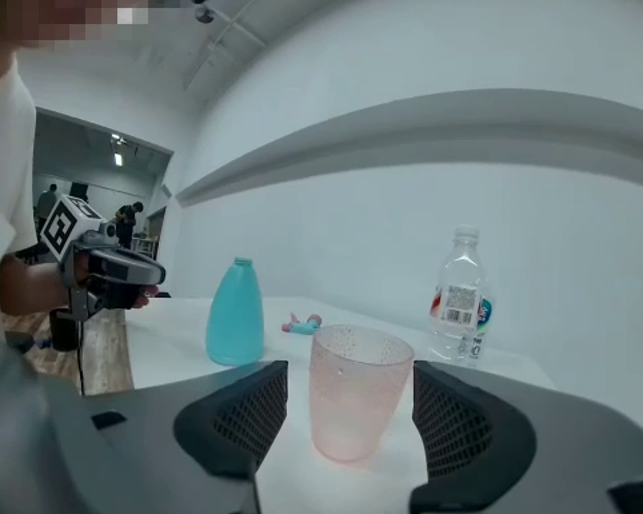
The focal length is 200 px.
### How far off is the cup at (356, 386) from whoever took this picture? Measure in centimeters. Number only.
10.6

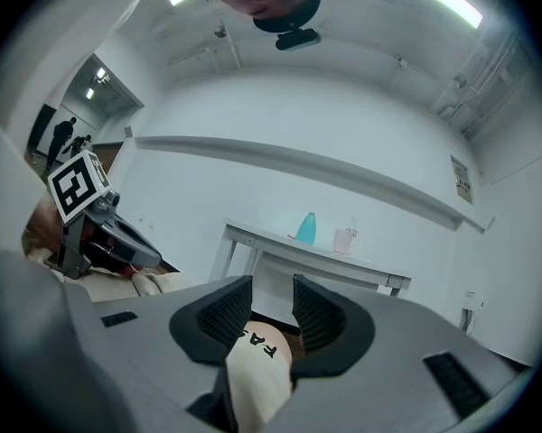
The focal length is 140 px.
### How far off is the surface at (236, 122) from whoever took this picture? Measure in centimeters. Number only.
125.8

